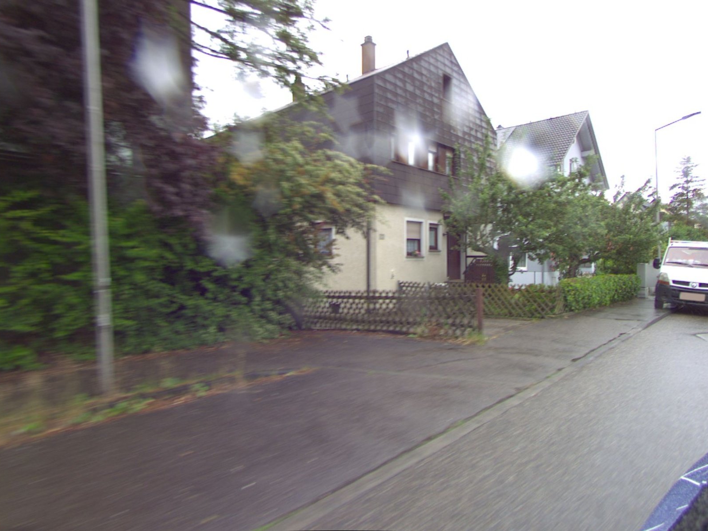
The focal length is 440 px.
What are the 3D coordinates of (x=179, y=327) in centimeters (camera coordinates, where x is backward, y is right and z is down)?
(-648, -260, 89)

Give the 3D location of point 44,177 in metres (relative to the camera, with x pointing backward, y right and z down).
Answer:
(-5.71, -4.12, -1.13)

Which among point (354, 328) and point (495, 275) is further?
point (495, 275)

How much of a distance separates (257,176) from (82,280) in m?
3.23

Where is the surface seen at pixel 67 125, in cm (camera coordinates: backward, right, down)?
(-462, -308, -145)

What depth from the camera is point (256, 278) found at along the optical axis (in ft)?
24.7

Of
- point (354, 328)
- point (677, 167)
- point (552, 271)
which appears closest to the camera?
point (354, 328)

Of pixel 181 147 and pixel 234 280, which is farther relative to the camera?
pixel 234 280

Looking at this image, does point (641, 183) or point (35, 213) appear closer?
point (35, 213)

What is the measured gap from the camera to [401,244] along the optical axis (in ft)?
47.7

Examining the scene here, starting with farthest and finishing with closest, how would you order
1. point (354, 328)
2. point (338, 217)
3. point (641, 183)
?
point (641, 183)
point (354, 328)
point (338, 217)

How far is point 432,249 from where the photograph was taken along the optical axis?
52.3 feet

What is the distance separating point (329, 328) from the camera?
33.7ft

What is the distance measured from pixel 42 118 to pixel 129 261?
2062 mm

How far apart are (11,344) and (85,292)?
143 centimetres

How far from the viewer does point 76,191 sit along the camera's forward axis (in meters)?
5.77

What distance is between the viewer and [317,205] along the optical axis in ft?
26.2

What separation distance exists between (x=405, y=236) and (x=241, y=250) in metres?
8.43

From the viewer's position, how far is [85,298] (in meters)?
5.52

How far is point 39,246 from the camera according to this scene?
511 centimetres

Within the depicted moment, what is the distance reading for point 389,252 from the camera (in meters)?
14.0

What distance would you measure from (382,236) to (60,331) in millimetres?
9699

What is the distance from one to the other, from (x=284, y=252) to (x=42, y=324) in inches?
152
